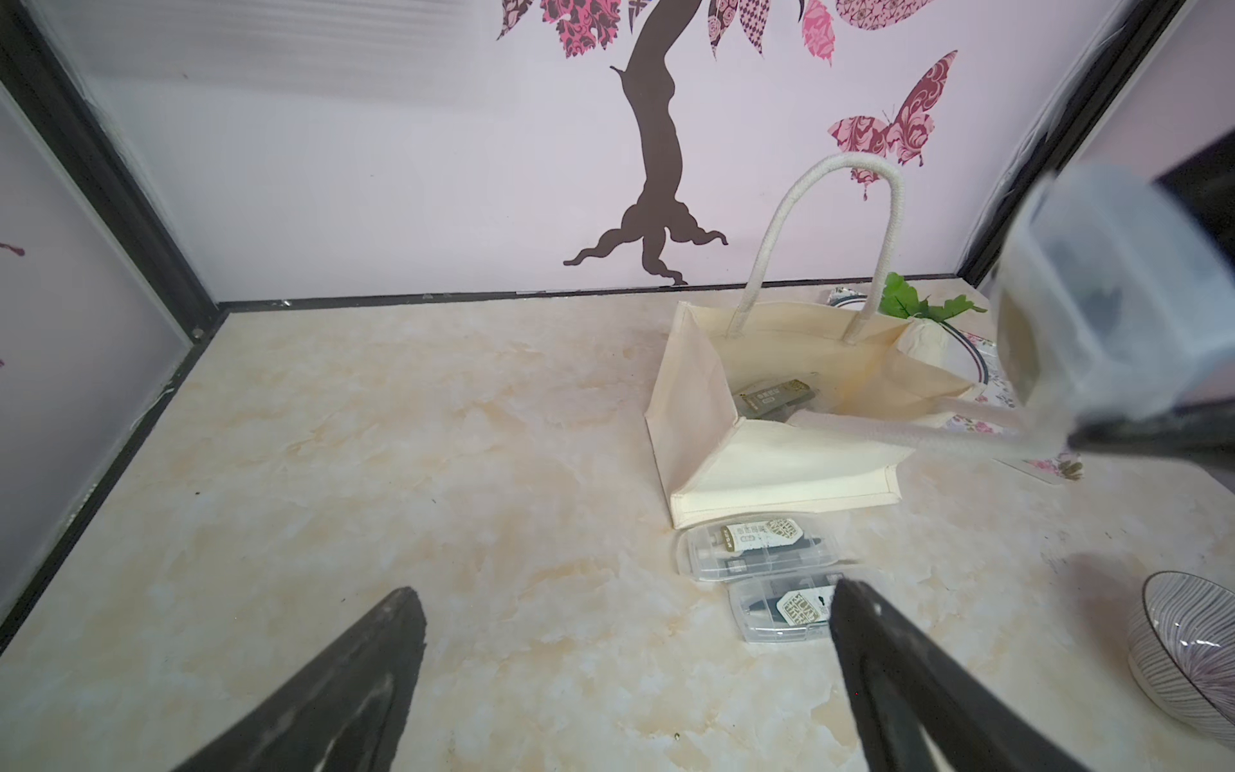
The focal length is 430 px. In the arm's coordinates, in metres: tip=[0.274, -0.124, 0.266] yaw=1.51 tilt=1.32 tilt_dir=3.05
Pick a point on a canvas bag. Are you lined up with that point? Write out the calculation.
Canvas bag: at (735, 464)
Where the gripper would land if lowered straight down: below the picture
Offset right in the picture ≈ 0.104 m
Offset up in the picture ≈ 0.169 m
Picture right, in the arm's axes = (cos(yaw), sin(yaw)) = (cos(1.51), sin(1.51)) = (0.061, 0.998)
Picture up, in the arm's axes = (-sin(yaw), cos(yaw)) = (-0.998, 0.061)
Move = offset right × picture right + offset up × picture up = 0.104 × (0.061, 0.998) + 0.169 × (-0.998, 0.061) = (-0.162, 0.114) m
Goal = tip + move = (0.274, -0.124) + (-0.162, 0.114) = (0.112, -0.010) m
Length of the move = √((-0.162)² + 0.114²) = 0.198 m
Lined up (within 0.02 m)? 0.198 ≥ 0.02, so no
